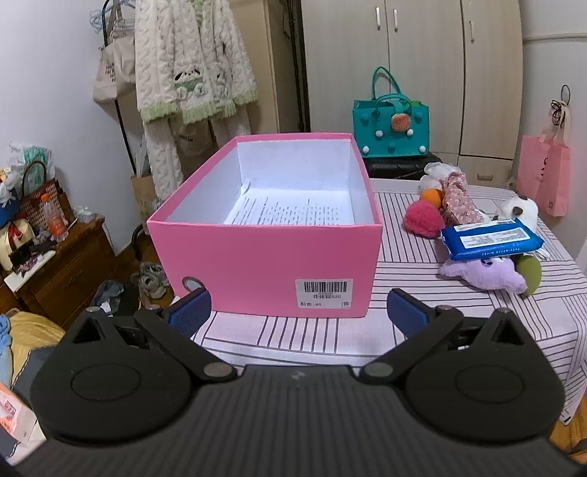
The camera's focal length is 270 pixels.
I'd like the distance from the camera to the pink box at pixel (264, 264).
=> I'd say 22.5 cm.
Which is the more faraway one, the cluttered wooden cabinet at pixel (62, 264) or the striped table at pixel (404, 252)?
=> It's the cluttered wooden cabinet.
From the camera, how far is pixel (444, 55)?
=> Somewhere near 86.1 cm.
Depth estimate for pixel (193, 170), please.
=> Looks like 141.6 cm.
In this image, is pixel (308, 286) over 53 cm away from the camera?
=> No
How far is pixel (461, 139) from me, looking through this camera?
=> The camera is 104.8 cm from pixel (461, 139).
